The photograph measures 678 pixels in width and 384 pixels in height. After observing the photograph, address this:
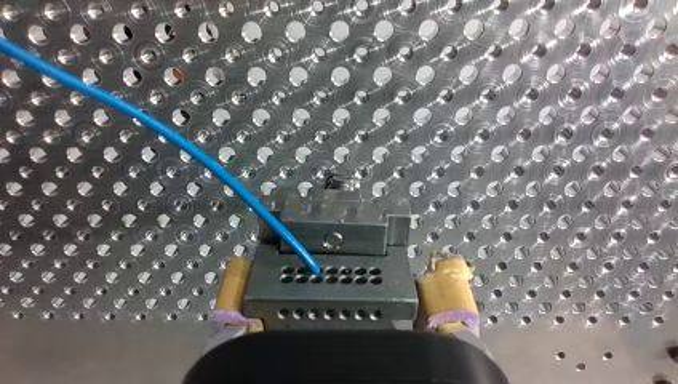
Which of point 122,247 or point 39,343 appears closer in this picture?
point 122,247

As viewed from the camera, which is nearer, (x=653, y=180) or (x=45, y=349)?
(x=653, y=180)

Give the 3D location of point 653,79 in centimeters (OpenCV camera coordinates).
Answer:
(15.4, -6.2, 23.8)

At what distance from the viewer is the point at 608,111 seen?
0.245 metres

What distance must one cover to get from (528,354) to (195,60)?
0.902ft

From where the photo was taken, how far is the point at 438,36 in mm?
230

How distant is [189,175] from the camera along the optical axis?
0.879 feet

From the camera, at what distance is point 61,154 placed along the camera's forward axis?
0.863 feet

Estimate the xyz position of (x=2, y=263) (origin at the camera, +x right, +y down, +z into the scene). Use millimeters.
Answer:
(-204, 35, 290)

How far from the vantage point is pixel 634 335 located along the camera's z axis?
0.315 metres

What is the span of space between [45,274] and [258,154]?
15.7 cm

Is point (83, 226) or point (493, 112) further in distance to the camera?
point (83, 226)

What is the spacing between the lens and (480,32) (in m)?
0.229

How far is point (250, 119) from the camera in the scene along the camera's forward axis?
0.252 m

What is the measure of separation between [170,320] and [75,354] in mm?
75

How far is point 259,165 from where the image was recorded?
26.4 cm

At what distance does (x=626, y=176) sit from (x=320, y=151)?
16.6 cm

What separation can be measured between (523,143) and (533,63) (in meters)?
0.041

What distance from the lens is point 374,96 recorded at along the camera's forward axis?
244 mm

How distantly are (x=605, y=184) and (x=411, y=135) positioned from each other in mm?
111

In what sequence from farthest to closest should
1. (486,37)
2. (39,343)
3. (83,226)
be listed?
1. (39,343)
2. (83,226)
3. (486,37)

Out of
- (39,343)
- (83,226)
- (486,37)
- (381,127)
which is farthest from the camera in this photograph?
(39,343)

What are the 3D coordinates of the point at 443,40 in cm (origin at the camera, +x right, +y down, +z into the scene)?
(4.9, -7.9, 23.1)
